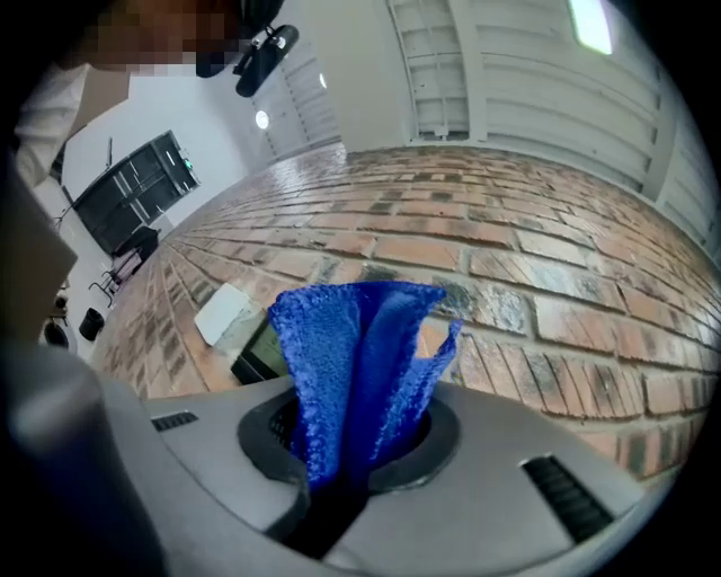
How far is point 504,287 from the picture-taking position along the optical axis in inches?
5.76

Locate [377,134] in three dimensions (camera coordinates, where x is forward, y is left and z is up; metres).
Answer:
(0.774, -0.087, 0.855)

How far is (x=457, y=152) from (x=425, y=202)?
1.683ft

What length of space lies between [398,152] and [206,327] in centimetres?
88.7

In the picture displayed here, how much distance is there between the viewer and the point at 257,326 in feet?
0.62

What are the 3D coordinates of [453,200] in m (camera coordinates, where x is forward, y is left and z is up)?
(0.279, -0.171, 0.162)

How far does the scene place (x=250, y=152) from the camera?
119.37 inches

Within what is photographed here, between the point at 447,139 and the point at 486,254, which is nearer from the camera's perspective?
the point at 486,254

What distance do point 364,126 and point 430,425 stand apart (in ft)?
3.93

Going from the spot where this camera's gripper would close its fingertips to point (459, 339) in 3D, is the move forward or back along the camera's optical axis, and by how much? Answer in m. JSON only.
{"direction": "forward", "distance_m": 0.023}

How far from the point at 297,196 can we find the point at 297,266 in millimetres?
391

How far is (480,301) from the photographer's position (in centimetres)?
14.5

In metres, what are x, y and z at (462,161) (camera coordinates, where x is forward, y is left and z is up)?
(0.433, -0.323, 0.403)

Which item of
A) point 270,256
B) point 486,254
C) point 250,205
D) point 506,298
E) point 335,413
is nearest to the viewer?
point 335,413

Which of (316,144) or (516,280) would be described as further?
(316,144)

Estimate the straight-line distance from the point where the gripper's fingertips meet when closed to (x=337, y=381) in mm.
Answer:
33

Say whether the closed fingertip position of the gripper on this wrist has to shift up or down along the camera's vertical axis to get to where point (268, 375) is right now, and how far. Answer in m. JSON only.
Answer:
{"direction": "down", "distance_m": 0.029}

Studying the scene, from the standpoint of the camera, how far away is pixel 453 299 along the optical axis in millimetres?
155

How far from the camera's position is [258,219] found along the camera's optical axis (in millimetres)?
469

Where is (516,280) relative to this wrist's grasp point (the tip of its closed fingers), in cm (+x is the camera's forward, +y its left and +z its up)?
(4.1, -17.3, 5.9)

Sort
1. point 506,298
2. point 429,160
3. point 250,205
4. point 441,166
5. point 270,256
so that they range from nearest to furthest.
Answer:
point 506,298 → point 270,256 → point 441,166 → point 429,160 → point 250,205

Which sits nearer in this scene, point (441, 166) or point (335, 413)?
point (335, 413)

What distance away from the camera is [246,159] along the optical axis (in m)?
3.06

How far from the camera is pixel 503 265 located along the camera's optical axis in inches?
6.45

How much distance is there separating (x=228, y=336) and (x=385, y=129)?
1.13 metres

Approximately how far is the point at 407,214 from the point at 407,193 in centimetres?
9.9

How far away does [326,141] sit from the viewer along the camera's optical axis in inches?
111.47
